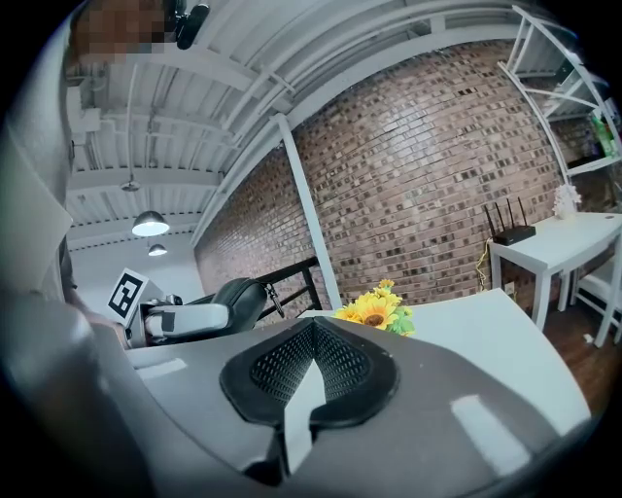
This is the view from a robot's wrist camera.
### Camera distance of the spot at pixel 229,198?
~6.8 feet

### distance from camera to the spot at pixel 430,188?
~2.6 feet

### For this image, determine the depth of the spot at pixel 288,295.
~5.4 feet

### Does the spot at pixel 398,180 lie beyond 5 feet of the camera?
no

